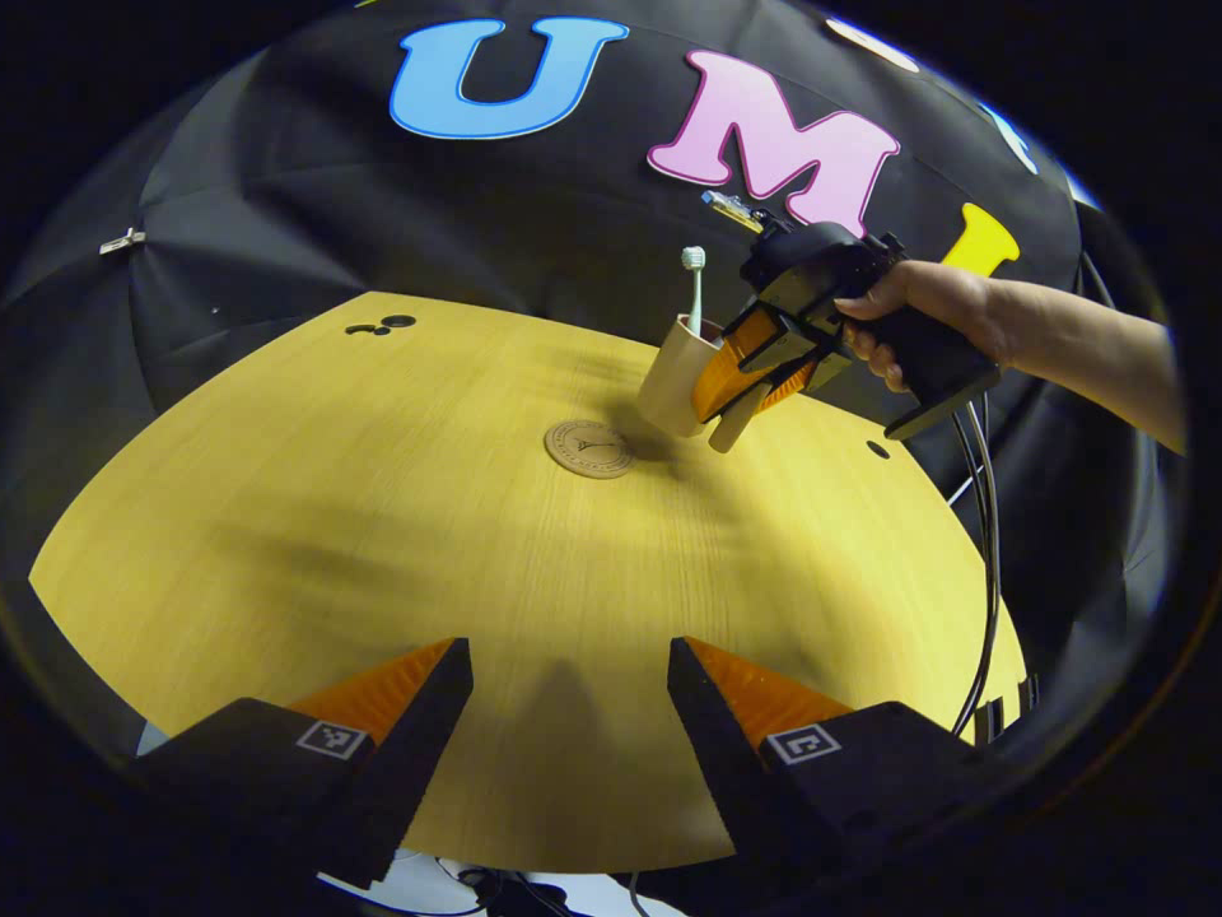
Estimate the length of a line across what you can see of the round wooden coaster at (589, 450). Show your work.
Real span: about 8.9 cm
Opposite edges: (543, 439), (634, 459)
Apparent span = sqrt((634 - 543)^2 + (459 - 439)^2) = 93 px
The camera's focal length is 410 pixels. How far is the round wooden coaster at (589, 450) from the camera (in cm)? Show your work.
Distance from the camera = focal length * real span / apparent span = 410 * 8.9 / 93 = 39.2 cm
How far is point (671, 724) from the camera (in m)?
0.190
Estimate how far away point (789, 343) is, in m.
0.242
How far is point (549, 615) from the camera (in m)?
0.238
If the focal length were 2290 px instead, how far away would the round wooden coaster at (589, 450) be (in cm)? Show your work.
Distance from the camera = focal length * real span / apparent span = 2290 * 8.9 / 93 = 219.2 cm
